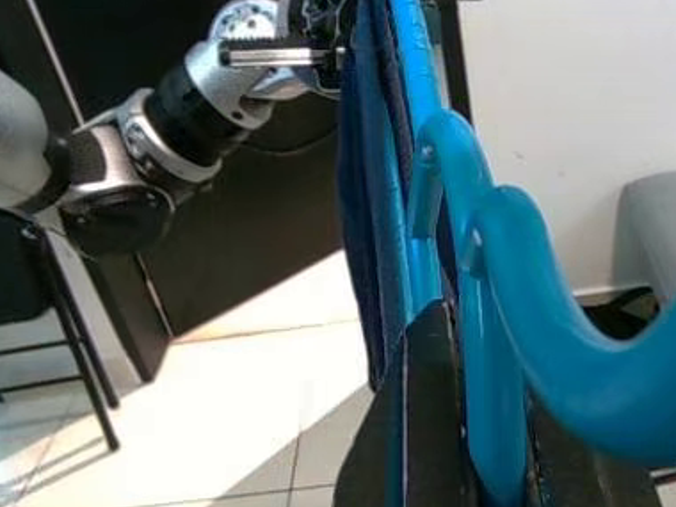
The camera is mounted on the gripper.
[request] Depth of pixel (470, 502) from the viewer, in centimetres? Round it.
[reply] Somewhere near 7 centimetres.
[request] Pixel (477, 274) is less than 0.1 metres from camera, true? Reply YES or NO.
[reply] YES
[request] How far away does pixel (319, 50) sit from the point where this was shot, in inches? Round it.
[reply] Around 11 inches.
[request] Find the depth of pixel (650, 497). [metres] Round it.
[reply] Maybe 0.07 metres.
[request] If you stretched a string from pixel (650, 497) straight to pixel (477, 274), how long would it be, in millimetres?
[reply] They're about 27 millimetres apart.
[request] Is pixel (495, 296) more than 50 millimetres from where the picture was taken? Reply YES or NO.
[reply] YES
